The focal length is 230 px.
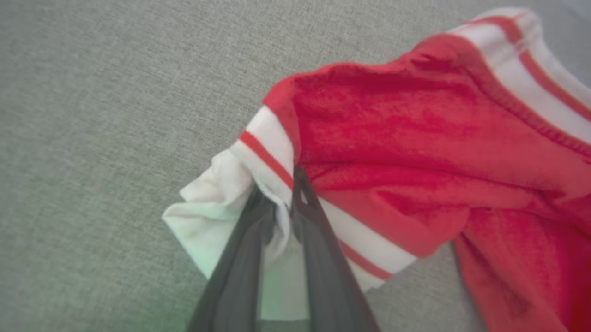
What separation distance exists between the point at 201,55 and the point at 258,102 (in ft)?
0.128

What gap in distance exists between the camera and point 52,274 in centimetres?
8.7

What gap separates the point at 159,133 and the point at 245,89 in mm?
46

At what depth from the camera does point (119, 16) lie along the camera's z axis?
0.115 metres

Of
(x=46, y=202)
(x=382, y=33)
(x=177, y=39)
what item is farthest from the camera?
(x=382, y=33)

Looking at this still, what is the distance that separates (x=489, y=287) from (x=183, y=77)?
188mm

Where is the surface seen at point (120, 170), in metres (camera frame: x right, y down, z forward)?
(-0.077, 0.005, 0.097)

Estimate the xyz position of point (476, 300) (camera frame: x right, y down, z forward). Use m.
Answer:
(0.093, 0.072, 0.109)

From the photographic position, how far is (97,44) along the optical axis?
0.360 ft

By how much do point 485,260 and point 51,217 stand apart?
0.672 feet

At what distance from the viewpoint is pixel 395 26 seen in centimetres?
14.3

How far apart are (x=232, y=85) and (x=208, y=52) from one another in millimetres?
23

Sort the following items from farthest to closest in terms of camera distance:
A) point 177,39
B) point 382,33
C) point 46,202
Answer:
point 382,33
point 177,39
point 46,202

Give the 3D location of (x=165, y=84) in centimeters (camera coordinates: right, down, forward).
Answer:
(-6.3, -3.6, 10.9)

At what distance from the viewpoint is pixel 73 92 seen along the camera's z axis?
103 mm

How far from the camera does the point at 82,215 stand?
92mm

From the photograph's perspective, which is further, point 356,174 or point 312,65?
point 312,65

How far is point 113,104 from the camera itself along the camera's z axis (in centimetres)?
10.3

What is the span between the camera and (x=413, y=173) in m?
0.105

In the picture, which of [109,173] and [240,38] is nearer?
[109,173]

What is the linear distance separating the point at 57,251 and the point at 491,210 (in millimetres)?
205

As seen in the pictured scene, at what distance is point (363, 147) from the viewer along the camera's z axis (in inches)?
3.90

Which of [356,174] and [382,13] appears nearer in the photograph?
[356,174]
